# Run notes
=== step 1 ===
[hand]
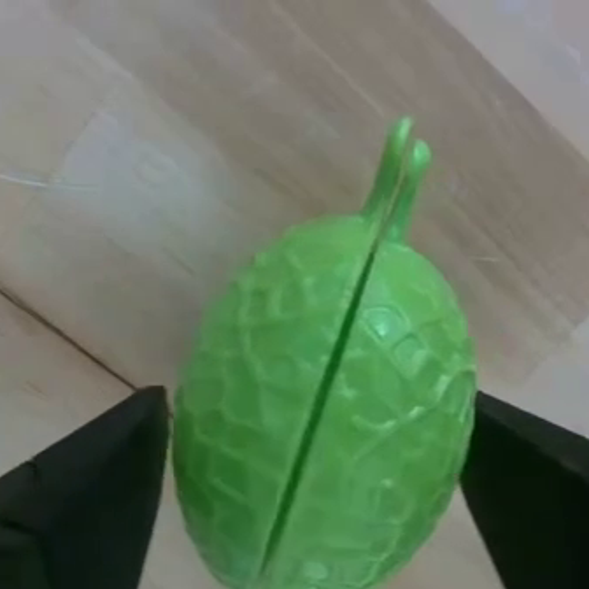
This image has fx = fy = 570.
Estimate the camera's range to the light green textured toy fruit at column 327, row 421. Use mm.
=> 75 mm
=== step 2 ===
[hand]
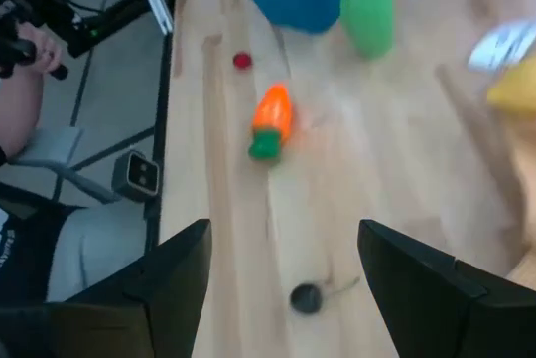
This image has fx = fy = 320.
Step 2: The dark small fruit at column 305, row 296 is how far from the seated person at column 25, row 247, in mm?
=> 687 mm
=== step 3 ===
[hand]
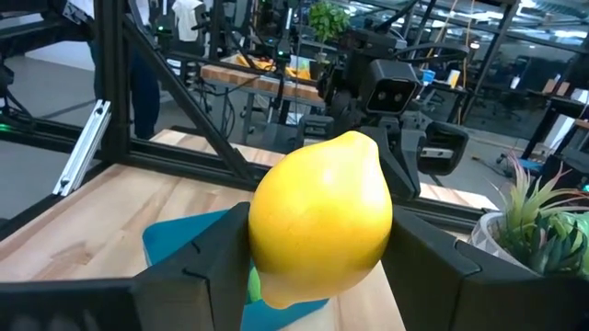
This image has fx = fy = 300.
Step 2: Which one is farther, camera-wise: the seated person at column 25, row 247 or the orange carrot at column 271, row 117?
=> the seated person
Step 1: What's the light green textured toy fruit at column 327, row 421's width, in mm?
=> 57 mm
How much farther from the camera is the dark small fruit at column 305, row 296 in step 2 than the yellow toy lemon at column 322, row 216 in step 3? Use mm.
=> 166 mm
